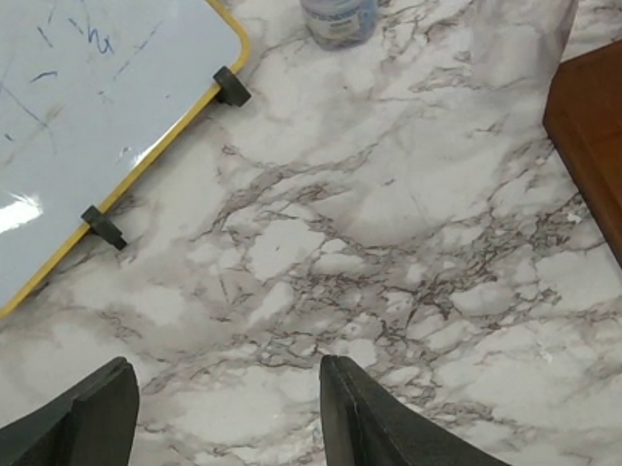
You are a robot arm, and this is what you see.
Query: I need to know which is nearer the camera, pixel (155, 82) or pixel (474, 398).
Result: pixel (474, 398)
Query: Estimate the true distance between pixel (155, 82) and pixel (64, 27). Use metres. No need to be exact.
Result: 0.08
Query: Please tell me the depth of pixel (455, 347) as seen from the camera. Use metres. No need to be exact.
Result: 0.41
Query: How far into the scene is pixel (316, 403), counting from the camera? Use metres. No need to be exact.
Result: 0.41
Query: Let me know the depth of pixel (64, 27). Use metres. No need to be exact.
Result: 0.45
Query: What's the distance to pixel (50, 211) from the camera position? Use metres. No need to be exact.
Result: 0.44
